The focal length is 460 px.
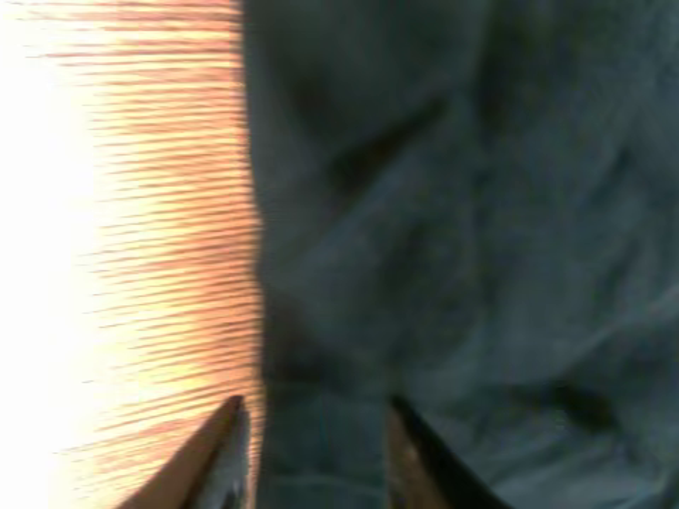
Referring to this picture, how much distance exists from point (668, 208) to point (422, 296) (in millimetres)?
102

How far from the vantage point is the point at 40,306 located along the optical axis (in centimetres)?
11.2

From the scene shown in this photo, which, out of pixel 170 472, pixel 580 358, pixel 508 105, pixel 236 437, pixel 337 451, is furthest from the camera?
pixel 580 358

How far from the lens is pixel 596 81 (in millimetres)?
147

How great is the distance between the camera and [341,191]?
13.2 centimetres

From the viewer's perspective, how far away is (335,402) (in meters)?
0.16

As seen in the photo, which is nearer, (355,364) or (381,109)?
(381,109)

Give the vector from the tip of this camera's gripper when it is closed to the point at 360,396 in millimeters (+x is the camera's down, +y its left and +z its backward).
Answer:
(15, -12, -65)

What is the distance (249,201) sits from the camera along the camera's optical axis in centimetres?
12.5

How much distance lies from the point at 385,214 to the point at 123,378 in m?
0.09

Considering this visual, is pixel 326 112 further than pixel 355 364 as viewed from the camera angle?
No

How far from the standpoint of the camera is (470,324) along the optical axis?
0.16 meters

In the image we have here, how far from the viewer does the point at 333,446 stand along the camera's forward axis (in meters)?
0.16

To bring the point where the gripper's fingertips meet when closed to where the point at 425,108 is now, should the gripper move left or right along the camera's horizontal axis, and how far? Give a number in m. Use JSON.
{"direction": "right", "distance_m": 0.029}

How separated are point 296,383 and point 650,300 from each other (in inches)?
5.61

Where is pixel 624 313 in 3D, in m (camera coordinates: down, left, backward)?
(0.023, -0.111, -0.183)

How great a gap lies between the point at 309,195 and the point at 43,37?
7.1cm

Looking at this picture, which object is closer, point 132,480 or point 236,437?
point 236,437

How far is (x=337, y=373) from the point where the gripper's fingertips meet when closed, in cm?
6.0

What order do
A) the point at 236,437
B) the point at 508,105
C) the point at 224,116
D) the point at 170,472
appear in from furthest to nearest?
the point at 508,105
the point at 224,116
the point at 236,437
the point at 170,472

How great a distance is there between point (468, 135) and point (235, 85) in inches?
2.74

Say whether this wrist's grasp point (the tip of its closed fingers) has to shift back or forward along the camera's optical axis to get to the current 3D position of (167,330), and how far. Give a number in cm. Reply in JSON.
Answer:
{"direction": "forward", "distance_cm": 3.3}

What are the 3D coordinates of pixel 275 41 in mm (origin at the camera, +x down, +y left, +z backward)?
(-52, 16, -111)

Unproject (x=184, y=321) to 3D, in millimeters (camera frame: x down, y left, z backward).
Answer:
(19, 44, -130)

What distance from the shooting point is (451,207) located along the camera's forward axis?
0.478 feet

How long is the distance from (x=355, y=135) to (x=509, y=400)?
12.1 centimetres

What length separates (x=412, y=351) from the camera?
160 mm
